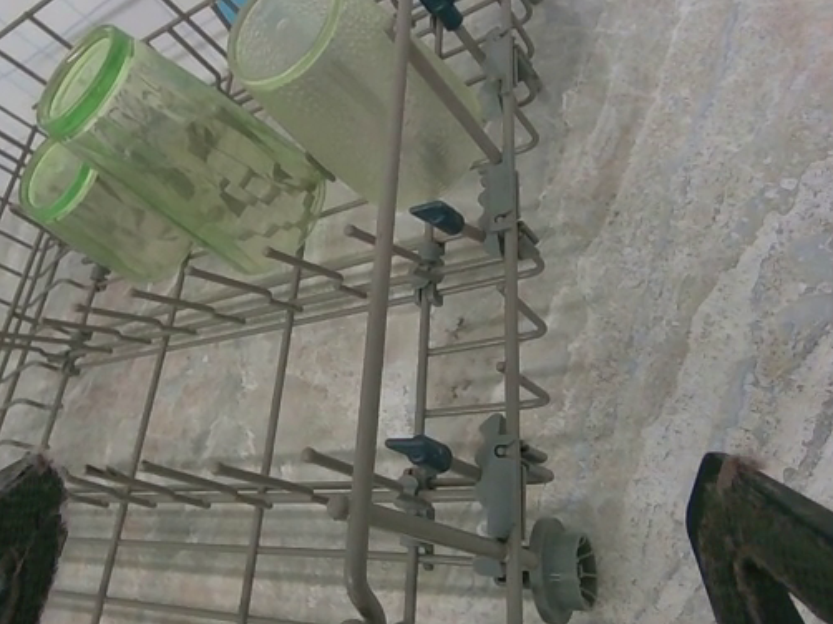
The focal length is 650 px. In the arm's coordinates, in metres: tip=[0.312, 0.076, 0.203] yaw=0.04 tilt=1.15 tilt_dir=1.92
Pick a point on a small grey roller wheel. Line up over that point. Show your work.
Small grey roller wheel: pixel (561, 583)
Going straight down, the gripper lands at: (688, 610)
Error right in the image ≈ -0.034 m
Error up in the image ≈ 0.008 m
Image right, in the arm's axes = (cos(yaw), sin(yaw)) = (cos(0.04), sin(0.04)) = (0.999, 0.040)
Image up, in the arm's axes = (-sin(yaw), cos(yaw)) = (-0.040, 0.999)
Move = error right × image right + error up × image up = -0.034 × (0.999, 0.040) + 0.008 × (-0.040, 0.999) = (-0.034, 0.007) m
New position = tip + move = (0.312, 0.076) + (-0.034, 0.007) = (0.278, 0.083) m
Distance to move = √((-0.034)² + 0.007²) = 0.035 m
Lined up before moving (within 0.02 m)? 0.035 ≥ 0.02, so no
